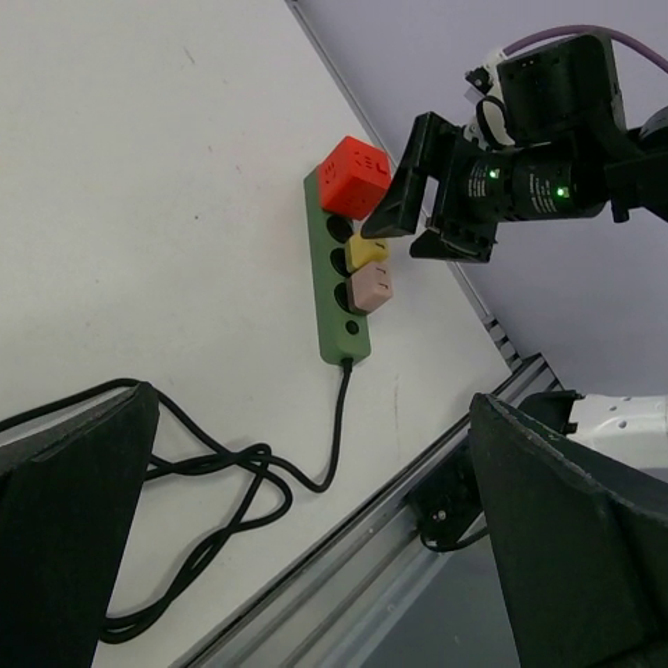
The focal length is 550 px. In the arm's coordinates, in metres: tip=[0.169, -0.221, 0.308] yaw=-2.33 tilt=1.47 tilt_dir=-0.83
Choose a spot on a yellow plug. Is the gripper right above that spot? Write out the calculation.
Yellow plug: pixel (361, 251)
Spot straight below the gripper: (55, 558)
Error right in the image ~ 0.196 m
Error up in the image ~ 0.314 m
Image right, in the arm's axes = (cos(yaw), sin(yaw)) = (cos(-2.33), sin(-2.33)) = (-0.688, -0.725)
Image up, in the arm's axes = (-sin(yaw), cos(yaw)) = (0.725, -0.688)
Move = error right * image right + error up * image up = 0.196 * (-0.688, -0.725) + 0.314 * (0.725, -0.688) = (0.093, -0.358) m
New position = tip + move = (0.169, -0.221) + (0.093, -0.358) = (0.262, -0.579) m
Length of the move = sqrt(0.093**2 + (-0.358)**2) = 0.370 m
Lined up (within 0.02 m)? 0.370 >= 0.02, so no
